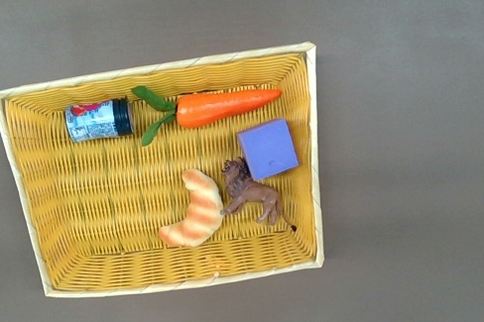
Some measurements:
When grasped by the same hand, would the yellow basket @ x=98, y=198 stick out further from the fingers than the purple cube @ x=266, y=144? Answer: Yes.
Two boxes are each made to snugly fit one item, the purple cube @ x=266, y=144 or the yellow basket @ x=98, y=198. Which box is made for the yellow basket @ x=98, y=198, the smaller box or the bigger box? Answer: The bigger box.
